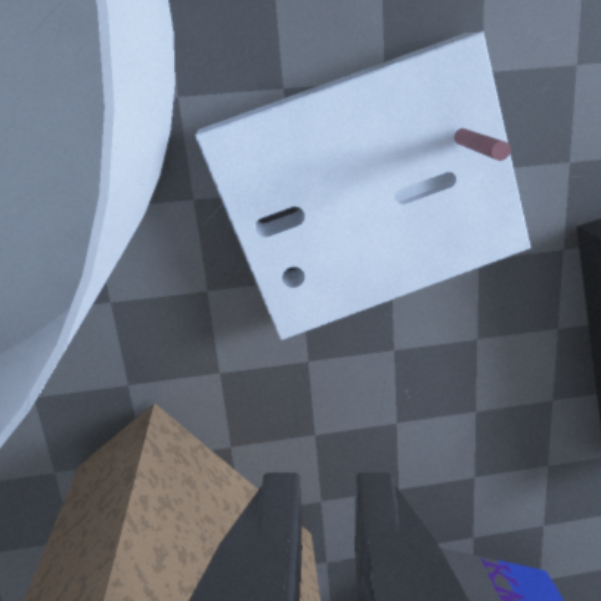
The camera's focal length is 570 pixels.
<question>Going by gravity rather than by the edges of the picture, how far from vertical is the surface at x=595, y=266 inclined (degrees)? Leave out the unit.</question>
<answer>0</answer>
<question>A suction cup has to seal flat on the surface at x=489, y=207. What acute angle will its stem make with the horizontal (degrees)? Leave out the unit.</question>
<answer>90</answer>
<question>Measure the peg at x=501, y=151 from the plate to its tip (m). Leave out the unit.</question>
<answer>0.03</answer>
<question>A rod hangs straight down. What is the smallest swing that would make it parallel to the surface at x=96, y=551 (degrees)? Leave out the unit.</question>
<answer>0</answer>
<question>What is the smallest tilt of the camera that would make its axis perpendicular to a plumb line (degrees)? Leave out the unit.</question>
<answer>66</answer>
